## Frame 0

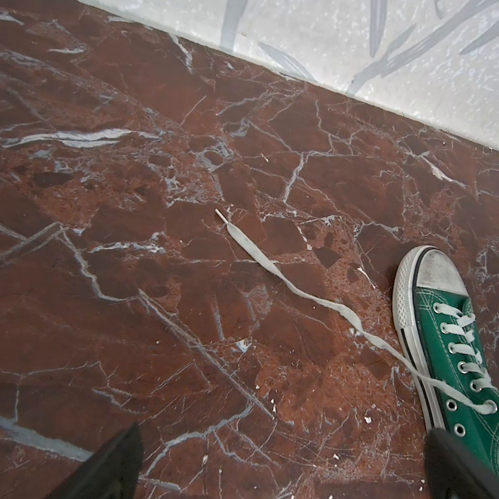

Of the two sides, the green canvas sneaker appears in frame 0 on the right.
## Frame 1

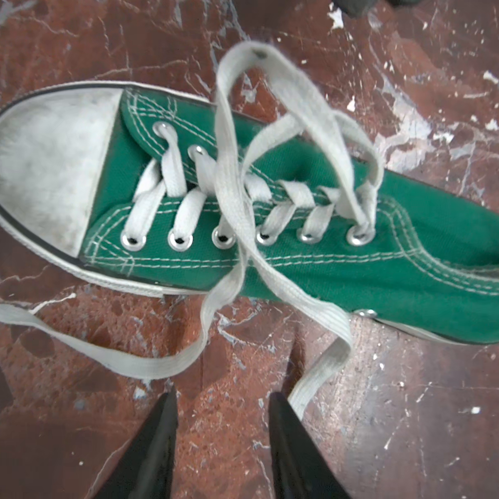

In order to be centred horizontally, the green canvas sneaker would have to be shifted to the right.
